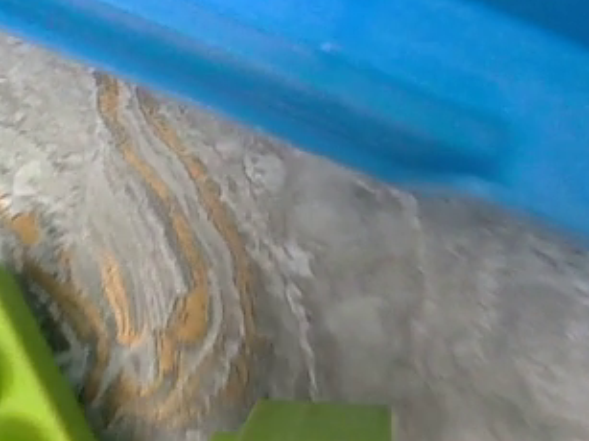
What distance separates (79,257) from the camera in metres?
0.124

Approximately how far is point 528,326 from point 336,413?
39 millimetres

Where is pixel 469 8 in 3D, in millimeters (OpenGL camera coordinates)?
(15, 18, -67)

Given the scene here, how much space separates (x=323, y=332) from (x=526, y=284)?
1.36 inches

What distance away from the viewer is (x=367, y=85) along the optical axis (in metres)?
0.069

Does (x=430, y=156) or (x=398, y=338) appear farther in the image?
(x=398, y=338)

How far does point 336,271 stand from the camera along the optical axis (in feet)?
0.408

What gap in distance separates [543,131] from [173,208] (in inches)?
2.77

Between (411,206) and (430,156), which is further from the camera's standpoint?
(411,206)

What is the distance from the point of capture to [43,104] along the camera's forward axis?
0.124 metres

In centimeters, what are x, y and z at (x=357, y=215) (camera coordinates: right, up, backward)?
(1.0, 0.1, -12.4)

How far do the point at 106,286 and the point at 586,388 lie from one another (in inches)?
3.23

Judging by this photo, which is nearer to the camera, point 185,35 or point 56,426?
point 185,35

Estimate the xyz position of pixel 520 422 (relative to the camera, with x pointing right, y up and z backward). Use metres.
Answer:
(0.038, -0.034, -0.125)

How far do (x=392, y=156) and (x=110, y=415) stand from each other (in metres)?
0.072

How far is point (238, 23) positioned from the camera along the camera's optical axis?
0.223 ft

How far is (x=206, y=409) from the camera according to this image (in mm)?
125

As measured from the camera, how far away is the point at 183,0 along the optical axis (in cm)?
6.8

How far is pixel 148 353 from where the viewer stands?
0.409ft

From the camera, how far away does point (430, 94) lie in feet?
0.223

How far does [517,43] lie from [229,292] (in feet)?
0.230
